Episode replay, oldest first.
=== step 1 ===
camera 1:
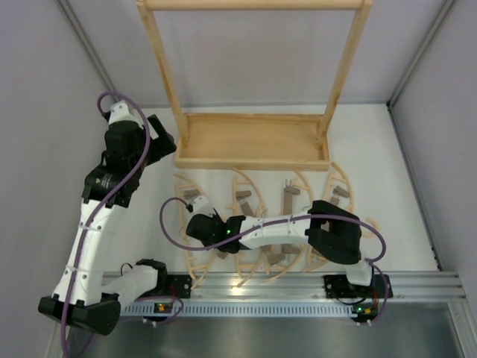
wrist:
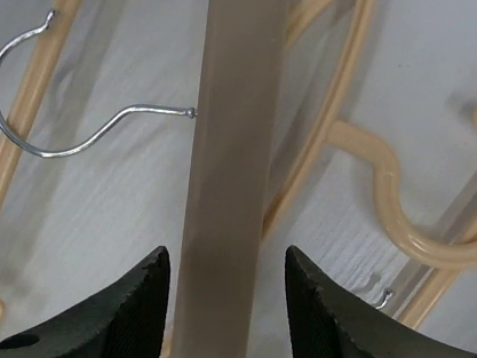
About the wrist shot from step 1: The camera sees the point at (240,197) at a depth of 16.2 cm.
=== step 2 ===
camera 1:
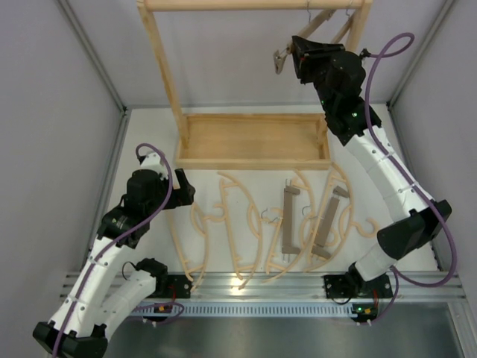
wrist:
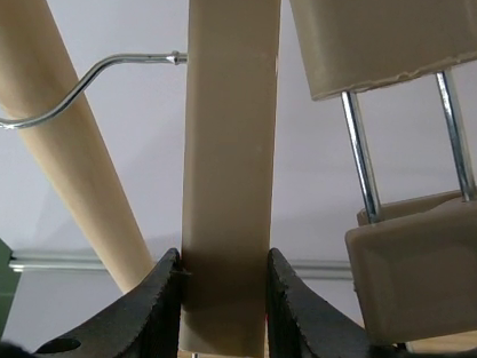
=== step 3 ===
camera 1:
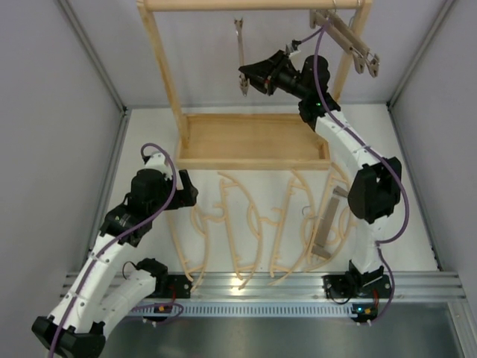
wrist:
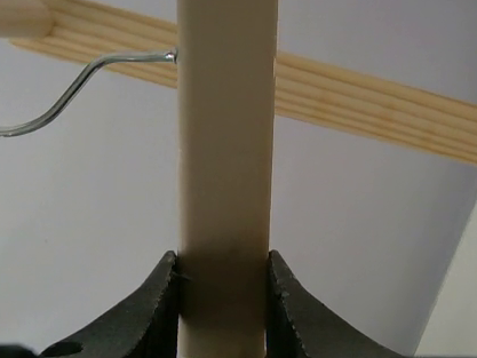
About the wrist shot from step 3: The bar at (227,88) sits 12.4 cm from the camera.
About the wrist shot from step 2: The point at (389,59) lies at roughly 8.0 cm from the camera.
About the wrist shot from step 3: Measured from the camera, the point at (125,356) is 6.5 cm away.
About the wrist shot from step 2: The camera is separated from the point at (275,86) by 13.1 cm.
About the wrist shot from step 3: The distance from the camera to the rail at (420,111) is 35.6 cm.
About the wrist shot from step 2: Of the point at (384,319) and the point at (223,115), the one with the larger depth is the point at (223,115).
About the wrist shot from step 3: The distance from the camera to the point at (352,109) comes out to 35.3 cm.
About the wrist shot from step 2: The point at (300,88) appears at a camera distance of 49.1 cm.
